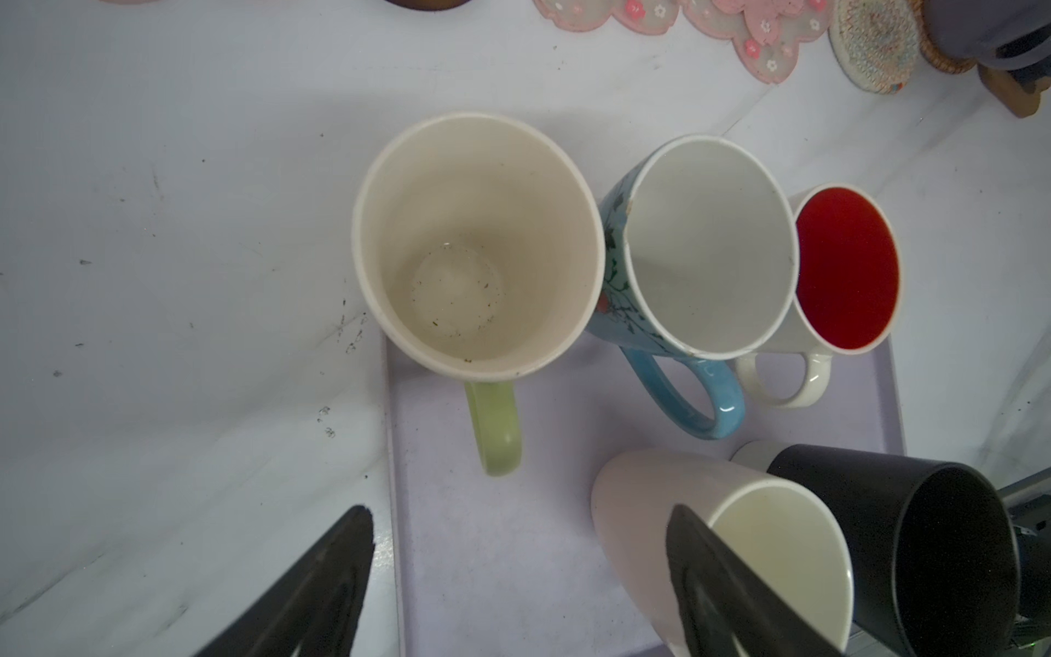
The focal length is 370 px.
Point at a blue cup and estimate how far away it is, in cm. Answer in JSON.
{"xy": [702, 242], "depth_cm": 18.1}
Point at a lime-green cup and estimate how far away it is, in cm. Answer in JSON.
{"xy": [483, 162], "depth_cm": 14.0}
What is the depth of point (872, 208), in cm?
20.0
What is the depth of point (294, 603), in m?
0.06
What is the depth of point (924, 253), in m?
0.33
